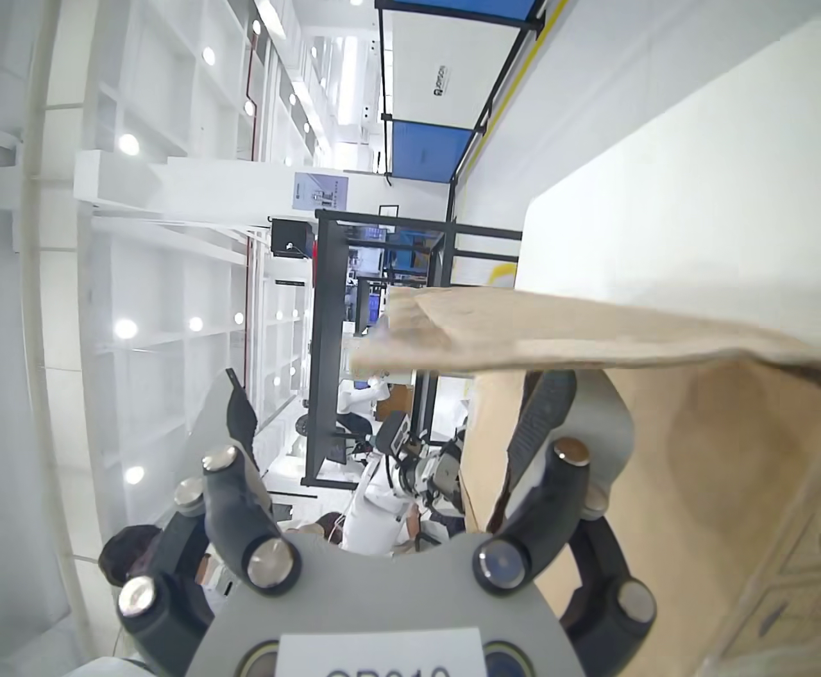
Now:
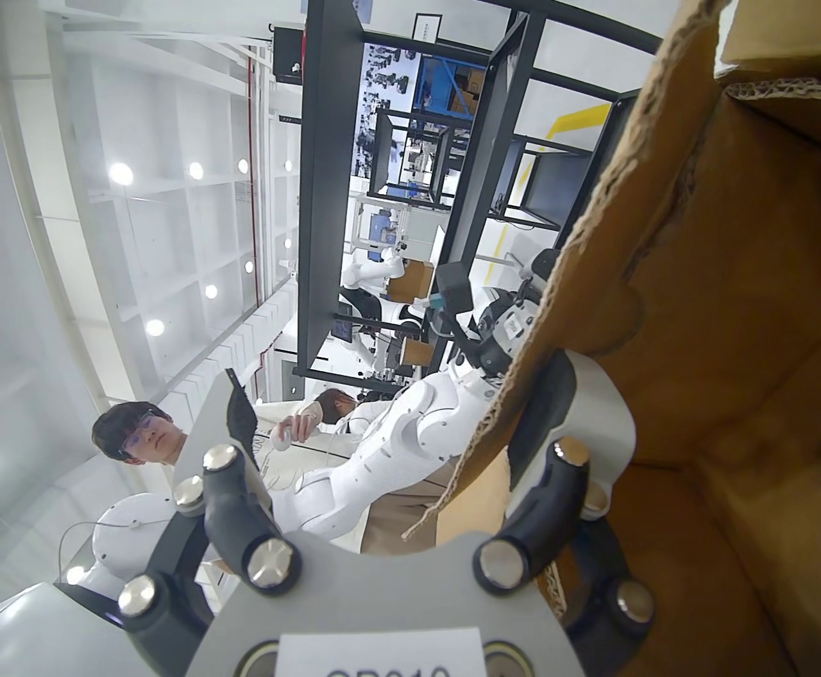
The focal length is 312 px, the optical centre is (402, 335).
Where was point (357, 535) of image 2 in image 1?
hidden
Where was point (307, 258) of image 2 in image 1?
[315, 385]
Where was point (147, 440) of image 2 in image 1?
hidden
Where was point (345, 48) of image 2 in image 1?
[339, 249]
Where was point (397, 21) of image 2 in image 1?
[368, 208]
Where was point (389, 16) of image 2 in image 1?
[362, 205]
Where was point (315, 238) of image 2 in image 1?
[320, 370]
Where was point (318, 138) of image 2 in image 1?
[324, 305]
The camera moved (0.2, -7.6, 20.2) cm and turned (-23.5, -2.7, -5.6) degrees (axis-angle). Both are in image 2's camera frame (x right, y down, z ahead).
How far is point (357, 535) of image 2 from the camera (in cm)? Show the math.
In image 1: hidden, so can't triangulate
Depth by eye ≈ 78.8 cm
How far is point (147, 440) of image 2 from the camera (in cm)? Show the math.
In image 1: hidden, so can't triangulate
Depth by eye ≈ 85.3 cm
